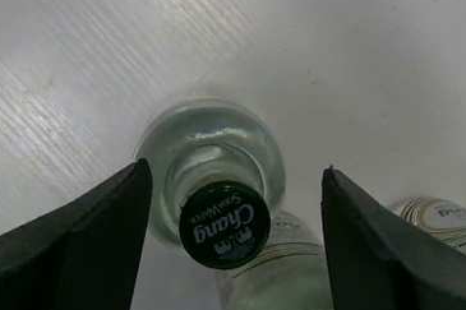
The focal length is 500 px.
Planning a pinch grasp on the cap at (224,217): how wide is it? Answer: ~28 mm.
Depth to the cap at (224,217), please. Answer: ~154 mm.
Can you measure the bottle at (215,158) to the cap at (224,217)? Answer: ~27 mm.
